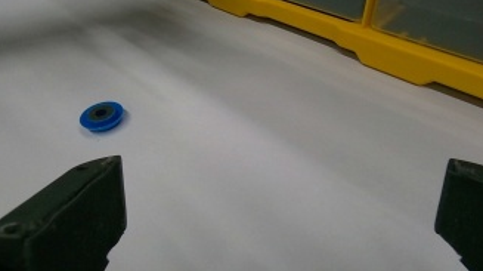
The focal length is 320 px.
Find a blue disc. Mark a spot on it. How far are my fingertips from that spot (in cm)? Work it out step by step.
Where the fingertips would meet: pixel (272, 166), depth ≈ 11.2 cm
Blue disc: pixel (101, 116), depth ≈ 22.2 cm
Forward = object depth - fingertip depth = 22.2 - 11.2 = 11.0 cm
Right of the fingertips ≈ -11.0 cm
Down from the fingertips ≈ -2.7 cm
Straight-line distance = sqrt(forward^2 + right^2 + down^2) = sqrt(11.0^2 + (-11.0)^2 + (-2.7)^2) = 15.8 cm
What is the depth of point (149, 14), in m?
0.350
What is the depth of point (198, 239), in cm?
16.0
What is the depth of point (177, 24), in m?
0.330
